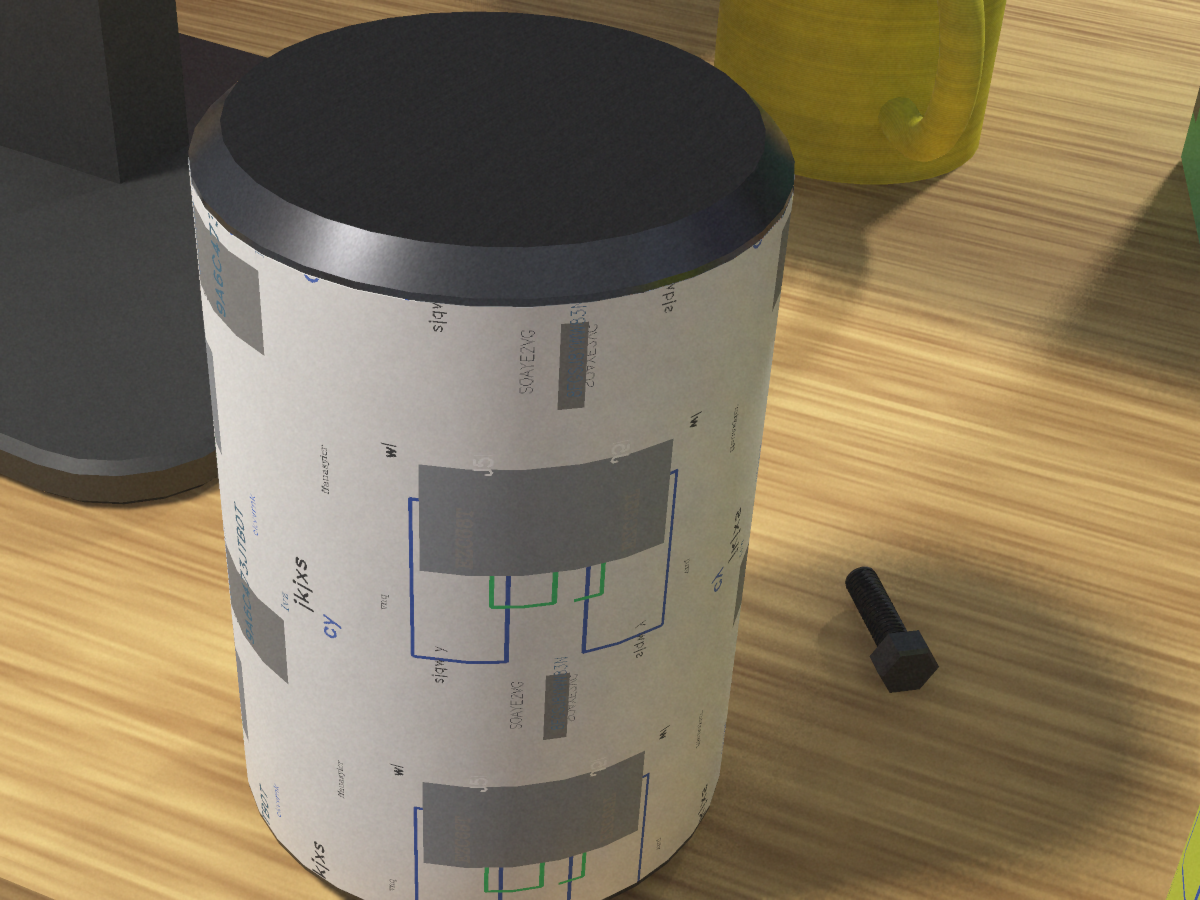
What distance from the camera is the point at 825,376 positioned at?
0.373 meters

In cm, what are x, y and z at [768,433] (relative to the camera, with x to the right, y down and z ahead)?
(3.4, -0.3, 35.4)

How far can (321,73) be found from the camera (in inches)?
8.70

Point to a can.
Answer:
(487, 441)

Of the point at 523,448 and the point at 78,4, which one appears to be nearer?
the point at 523,448

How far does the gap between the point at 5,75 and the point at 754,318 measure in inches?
10.29

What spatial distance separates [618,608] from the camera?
21.7 cm

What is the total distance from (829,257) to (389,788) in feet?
0.723

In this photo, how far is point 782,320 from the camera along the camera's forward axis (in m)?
0.391

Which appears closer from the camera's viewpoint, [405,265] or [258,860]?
[405,265]

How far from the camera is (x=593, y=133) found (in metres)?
0.211

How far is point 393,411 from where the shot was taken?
0.643 feet

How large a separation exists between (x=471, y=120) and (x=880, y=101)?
0.242 m

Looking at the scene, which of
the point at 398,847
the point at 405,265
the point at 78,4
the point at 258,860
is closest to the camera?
the point at 405,265

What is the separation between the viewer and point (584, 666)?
22.0 centimetres

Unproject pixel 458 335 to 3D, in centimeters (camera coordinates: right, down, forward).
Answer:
(-1.5, -1.2, 18.9)

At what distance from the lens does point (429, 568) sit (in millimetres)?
208
